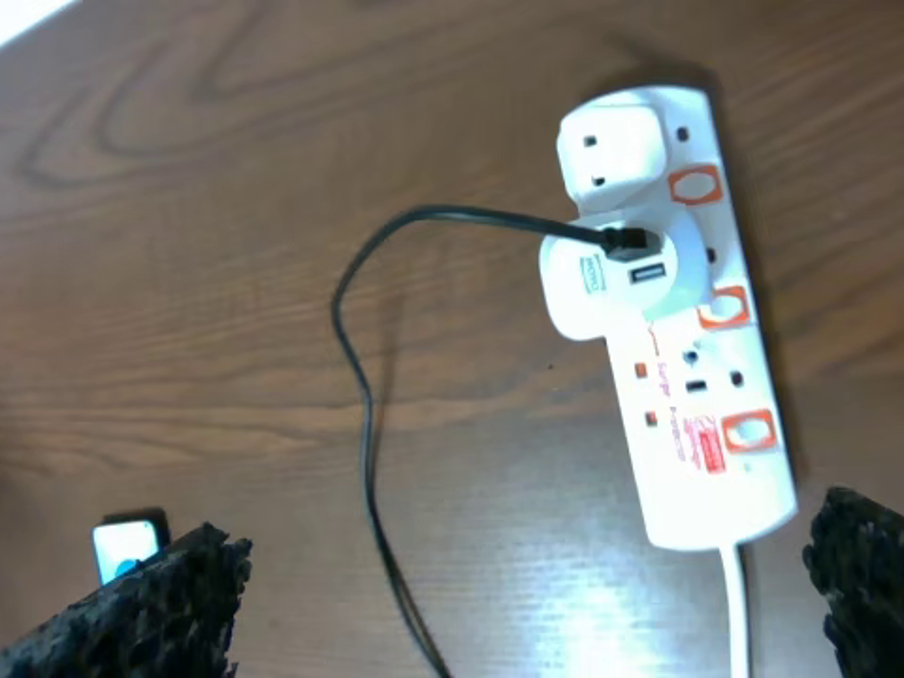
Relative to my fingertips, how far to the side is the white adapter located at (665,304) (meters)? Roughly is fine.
About 0.06 m right, I think.
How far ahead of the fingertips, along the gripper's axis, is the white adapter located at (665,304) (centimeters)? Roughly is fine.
15 cm or so.
